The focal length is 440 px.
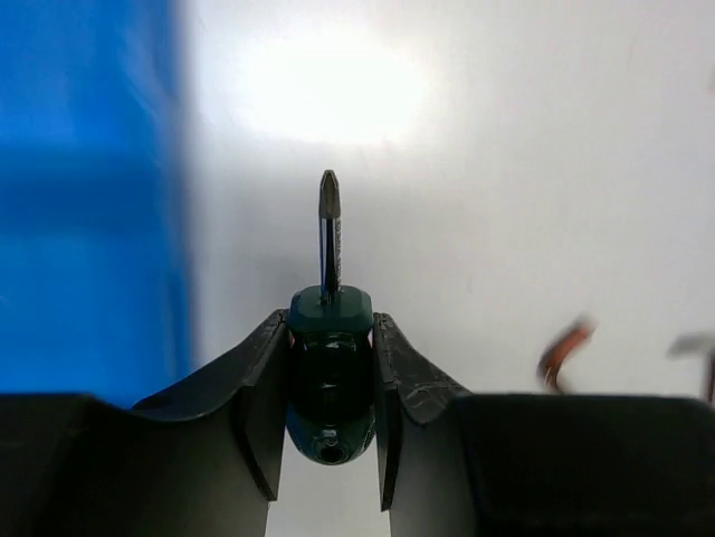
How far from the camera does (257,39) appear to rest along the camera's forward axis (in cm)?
23.5

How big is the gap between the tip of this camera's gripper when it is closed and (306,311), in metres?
0.03

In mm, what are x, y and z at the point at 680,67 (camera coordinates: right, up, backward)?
(198, 122, -259)

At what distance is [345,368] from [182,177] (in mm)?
196

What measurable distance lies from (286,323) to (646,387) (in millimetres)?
311

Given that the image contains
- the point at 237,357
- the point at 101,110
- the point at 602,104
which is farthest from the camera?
the point at 602,104

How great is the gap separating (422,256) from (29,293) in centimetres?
23.7

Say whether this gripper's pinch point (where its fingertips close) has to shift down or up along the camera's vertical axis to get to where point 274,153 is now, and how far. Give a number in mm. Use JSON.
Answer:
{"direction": "up", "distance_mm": 85}

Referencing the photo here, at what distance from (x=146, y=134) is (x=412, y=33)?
0.517 feet

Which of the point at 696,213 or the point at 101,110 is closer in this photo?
the point at 101,110

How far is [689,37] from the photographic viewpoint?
0.26 metres

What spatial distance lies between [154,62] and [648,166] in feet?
0.98

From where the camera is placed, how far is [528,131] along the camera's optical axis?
0.855 feet

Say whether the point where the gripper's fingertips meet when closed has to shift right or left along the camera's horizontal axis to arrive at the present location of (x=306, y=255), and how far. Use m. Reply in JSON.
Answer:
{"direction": "left", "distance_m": 0.020}

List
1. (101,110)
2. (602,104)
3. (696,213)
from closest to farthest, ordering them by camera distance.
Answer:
(101,110)
(602,104)
(696,213)

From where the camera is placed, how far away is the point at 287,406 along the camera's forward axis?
0.07 metres

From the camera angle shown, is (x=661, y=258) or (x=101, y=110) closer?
(x=101, y=110)

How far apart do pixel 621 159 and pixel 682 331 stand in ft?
0.44

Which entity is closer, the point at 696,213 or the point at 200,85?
the point at 200,85

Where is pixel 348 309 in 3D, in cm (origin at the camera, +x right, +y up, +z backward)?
(0.0, -1.0, -12.2)

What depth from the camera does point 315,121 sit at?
9.77 inches

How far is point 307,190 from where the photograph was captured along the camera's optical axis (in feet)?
0.85

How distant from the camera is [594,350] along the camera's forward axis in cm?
30.4

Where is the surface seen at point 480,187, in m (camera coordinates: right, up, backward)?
(0.080, 0.052, -0.267)

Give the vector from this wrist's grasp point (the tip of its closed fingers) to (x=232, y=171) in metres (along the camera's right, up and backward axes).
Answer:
(-0.061, 0.075, -0.102)

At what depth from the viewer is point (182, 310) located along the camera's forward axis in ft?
0.88

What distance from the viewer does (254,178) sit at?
0.25 m
